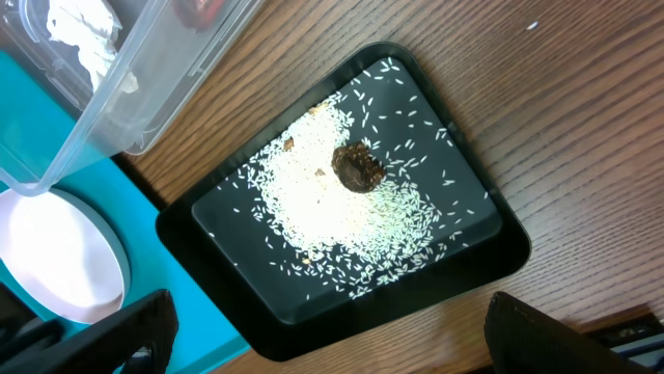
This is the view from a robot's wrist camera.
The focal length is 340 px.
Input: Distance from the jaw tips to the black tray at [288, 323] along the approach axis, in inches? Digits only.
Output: 7.7
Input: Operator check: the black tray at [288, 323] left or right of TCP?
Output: left
